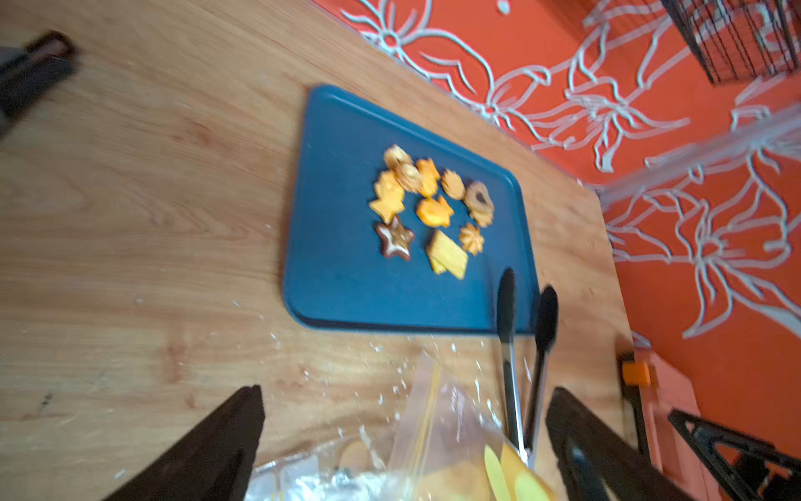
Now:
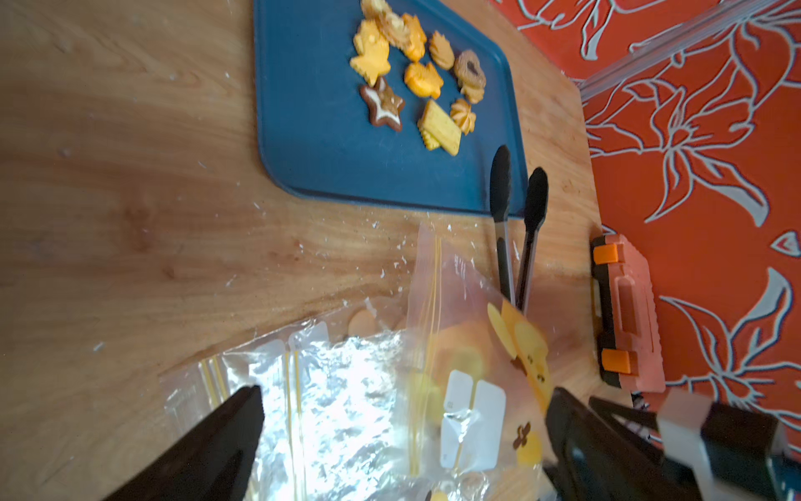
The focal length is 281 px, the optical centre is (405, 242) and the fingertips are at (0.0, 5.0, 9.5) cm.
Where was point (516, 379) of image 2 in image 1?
out of view
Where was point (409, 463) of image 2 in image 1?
out of view
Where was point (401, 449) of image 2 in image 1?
out of view
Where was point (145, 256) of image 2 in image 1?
[175, 387]
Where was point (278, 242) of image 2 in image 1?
[286, 370]
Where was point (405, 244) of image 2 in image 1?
[406, 367]
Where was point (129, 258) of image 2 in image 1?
[162, 389]
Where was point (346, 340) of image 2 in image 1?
[333, 476]
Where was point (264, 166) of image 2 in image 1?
[285, 301]
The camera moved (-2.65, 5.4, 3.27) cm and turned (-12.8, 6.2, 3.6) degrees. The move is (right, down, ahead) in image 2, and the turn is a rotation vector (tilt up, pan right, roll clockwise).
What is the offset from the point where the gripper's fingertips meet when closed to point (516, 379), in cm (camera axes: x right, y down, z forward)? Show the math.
Same point in image 1: out of view, so can't triangulate
Depth ≈ 25.0 cm
Right of the camera ≈ 9.8 cm
Down from the camera ≈ 11.5 cm
Offset = (right, down, depth) - fingertips = (9.8, 11.5, 25.0) - (0.0, 5.0, 9.5) = (9.8, 6.5, 15.5) cm
Would the fingertips close on that exact spot? no
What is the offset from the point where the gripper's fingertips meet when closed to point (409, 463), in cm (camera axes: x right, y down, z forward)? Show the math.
Same point in image 1: out of view, so can't triangulate
Depth ≈ 22.2 cm
Right of the camera ≈ 0.3 cm
Down from the camera ≈ 16.4 cm
Offset = (right, down, depth) - fingertips = (0.3, 16.4, 22.2) - (0.0, 5.0, 9.5) = (0.3, 11.4, 12.7) cm
Would the fingertips close on that exact spot? no
